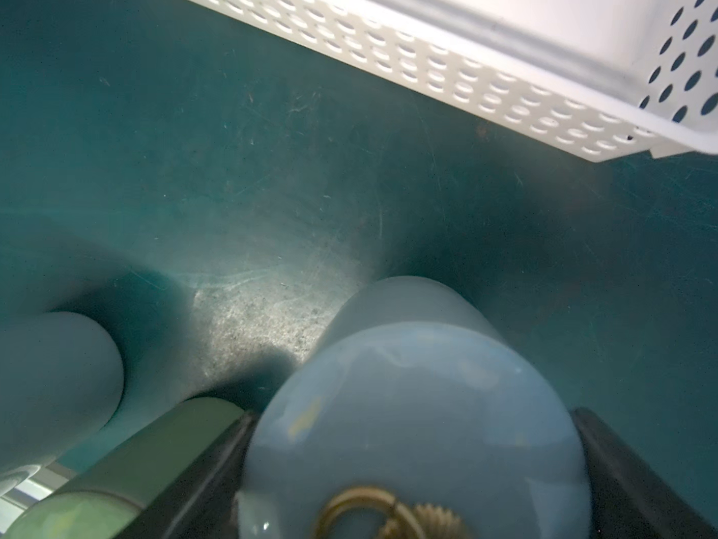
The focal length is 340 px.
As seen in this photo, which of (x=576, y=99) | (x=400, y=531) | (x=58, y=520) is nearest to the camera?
(x=400, y=531)

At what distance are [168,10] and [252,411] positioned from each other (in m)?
0.241

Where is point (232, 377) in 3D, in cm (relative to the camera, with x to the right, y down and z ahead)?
(-7.9, 6.3, 23.5)

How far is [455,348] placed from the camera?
0.260 ft

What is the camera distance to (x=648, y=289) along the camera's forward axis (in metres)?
0.189

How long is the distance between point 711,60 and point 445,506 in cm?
19.1

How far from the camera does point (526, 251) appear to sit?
199 millimetres

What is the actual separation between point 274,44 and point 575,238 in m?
0.216

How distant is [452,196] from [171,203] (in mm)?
177

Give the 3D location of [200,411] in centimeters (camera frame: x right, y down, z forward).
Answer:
(-9.0, 7.6, 21.8)

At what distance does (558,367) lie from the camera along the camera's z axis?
20.2 centimetres

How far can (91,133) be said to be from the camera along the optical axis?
23.5 cm

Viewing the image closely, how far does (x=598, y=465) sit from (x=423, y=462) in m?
0.036

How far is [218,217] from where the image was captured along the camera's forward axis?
0.745ft

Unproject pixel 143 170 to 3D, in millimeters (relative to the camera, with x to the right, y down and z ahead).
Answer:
(-135, -59, 232)

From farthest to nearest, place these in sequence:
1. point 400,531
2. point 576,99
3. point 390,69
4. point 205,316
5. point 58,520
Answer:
point 205,316, point 390,69, point 58,520, point 576,99, point 400,531

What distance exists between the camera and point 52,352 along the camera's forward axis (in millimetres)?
212

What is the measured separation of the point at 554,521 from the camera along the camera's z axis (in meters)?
0.071

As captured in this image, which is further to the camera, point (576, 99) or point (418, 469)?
point (576, 99)

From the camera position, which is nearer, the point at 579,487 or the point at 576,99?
the point at 579,487

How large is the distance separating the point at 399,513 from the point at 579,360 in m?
0.183

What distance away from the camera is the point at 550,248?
19.7 centimetres

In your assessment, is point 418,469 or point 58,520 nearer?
point 418,469
